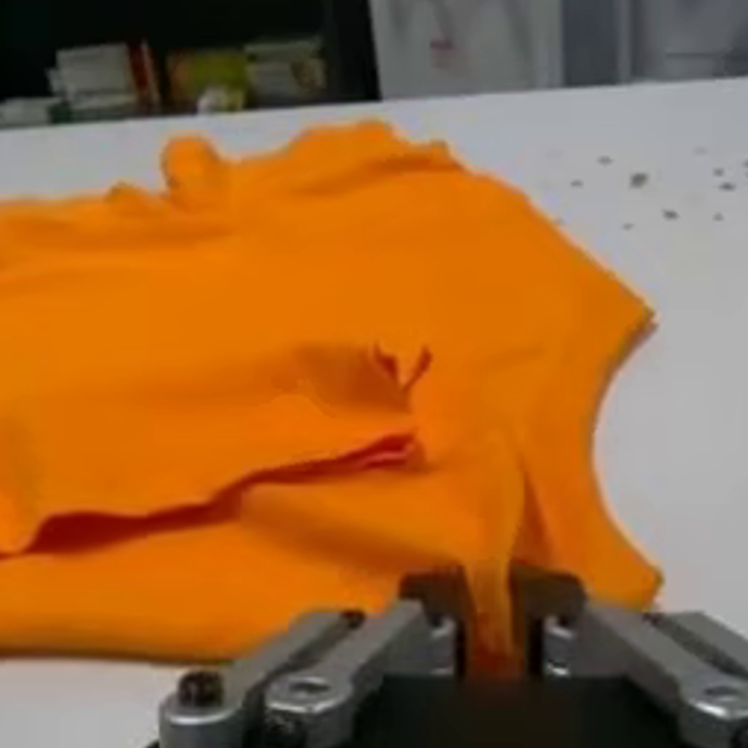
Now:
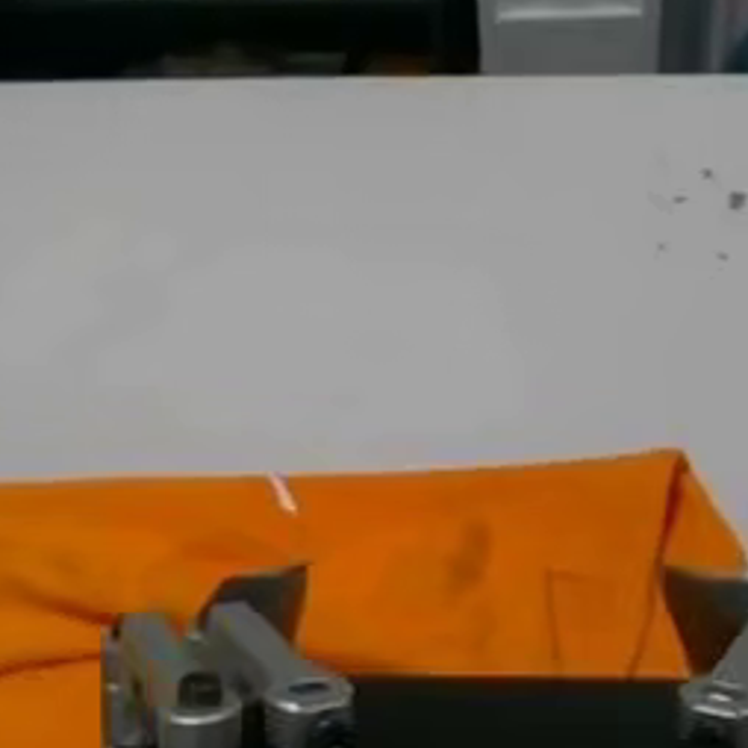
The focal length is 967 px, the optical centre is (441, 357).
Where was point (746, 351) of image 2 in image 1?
[661, 305]
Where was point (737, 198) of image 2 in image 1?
[640, 178]
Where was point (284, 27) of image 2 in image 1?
hidden
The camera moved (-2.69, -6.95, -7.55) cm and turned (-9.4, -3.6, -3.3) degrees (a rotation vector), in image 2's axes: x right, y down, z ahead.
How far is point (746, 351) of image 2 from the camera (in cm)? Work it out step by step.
Same point in image 1: (661, 305)
Lens distortion: small
With the camera's turn undone = (661, 305) rotated by (9.4, 3.6, 3.3) degrees = (739, 156)
Disparity in y = 156 − 351 = -195 px
Pixels from centre = 156 − 357 = -201 px
Depth = (focal length × move down − pixels from centre × move ahead) ÷ disparity = (967 × (-6.95) − (-201) × (-7.55)) ÷ (-195) = (-6720.65 − 1517.55) ÷ (-195) = -8238.2 ÷ (-195) = 42.2 cm
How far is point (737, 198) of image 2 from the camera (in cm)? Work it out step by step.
Same point in image 1: (640, 178)
Lens distortion: small
With the camera's turn undone = (640, 178) rotated by (9.4, 3.6, 3.3) degrees = (730, 17)
Disparity in y = 17 − 198 = -181 px
Pixels from centre = 17 − 357 = -340 px
Depth = (focal length × move down − pixels from centre × move ahead) ÷ disparity = (967 × (-6.95) − (-340) × (-7.55)) ÷ (-181) = (-6720.65 − 2567) ÷ (-181) = -9287.65 ÷ (-181) = 51.3 cm
